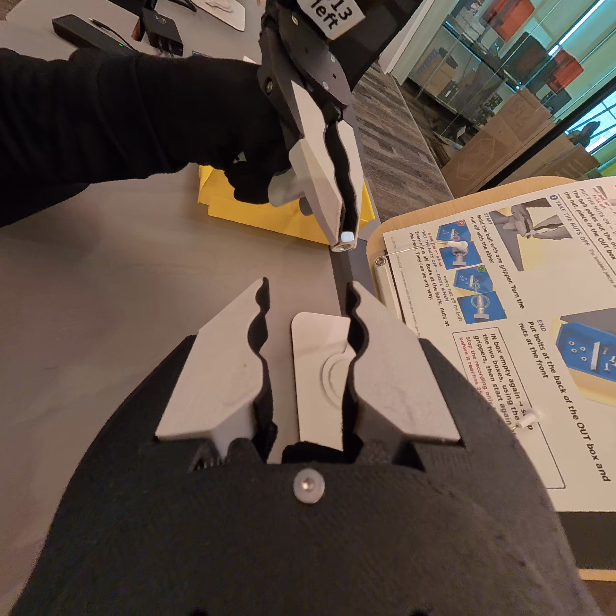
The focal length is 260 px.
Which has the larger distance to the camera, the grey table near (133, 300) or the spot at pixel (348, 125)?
the grey table near (133, 300)
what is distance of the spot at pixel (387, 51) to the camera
159.1 inches
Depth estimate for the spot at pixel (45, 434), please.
9.4 inches
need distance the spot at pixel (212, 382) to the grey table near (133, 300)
12.4 inches
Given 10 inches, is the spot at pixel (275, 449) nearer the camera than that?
no
